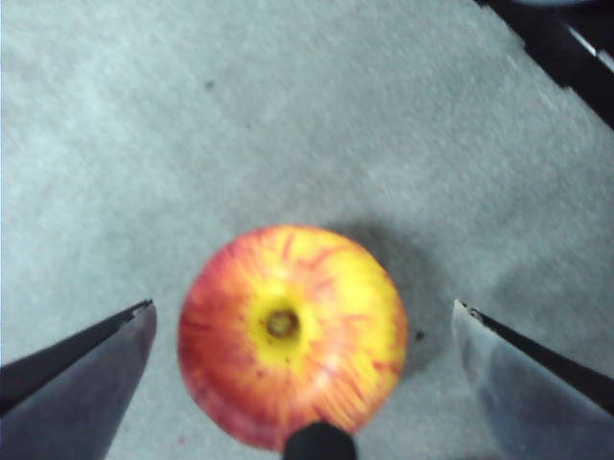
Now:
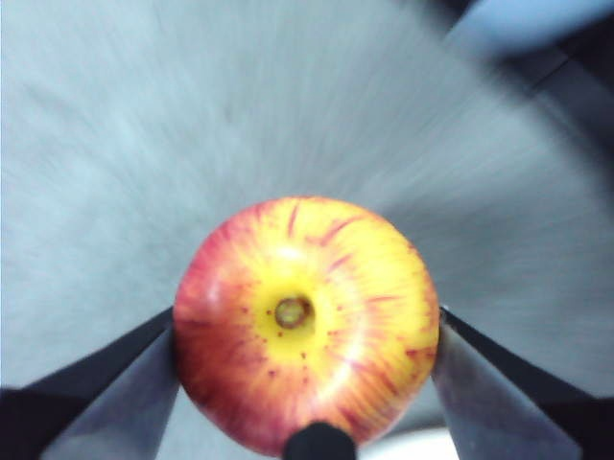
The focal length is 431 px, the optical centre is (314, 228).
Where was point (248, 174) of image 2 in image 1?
[229, 158]
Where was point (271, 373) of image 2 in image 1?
moved
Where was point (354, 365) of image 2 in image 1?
moved
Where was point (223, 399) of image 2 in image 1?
on the gripper
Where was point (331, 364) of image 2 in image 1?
moved
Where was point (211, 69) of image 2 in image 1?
[194, 34]
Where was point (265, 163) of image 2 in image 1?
[248, 146]
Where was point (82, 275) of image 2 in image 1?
[32, 263]
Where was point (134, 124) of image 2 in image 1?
[103, 93]
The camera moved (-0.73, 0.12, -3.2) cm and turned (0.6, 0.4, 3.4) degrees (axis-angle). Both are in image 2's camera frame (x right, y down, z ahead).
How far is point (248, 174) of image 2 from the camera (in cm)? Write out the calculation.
Match in image 1: (229, 158)
Lens distortion: small
With the camera's turn undone = (229, 158) rotated by (-0.6, -0.4, -3.4) degrees = (222, 168)
Shift in x = 222 − 248 = -26 px
Pixels from centre = 222 − 314 = -92 px
Depth = (focal length × move right − pixels from centre × move ahead) / shift = (431 × (-0.73) − (-92) × (-3.2)) / (-26) = (-314.63 − 294.4) / (-26) = -609.03 / (-26) = 23.4 cm
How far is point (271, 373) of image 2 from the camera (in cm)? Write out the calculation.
Match in image 1: it moved, so can't triangulate
Depth ≈ 9.2 cm
